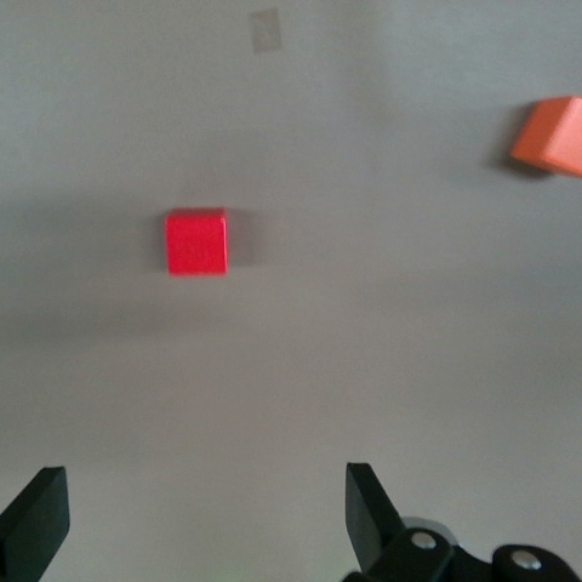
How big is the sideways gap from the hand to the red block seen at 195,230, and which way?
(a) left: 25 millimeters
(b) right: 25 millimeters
(a)

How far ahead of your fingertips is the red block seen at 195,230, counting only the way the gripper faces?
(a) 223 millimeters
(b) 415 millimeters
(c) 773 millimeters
(a)

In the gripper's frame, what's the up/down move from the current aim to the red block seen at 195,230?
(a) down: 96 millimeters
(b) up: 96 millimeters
(b)

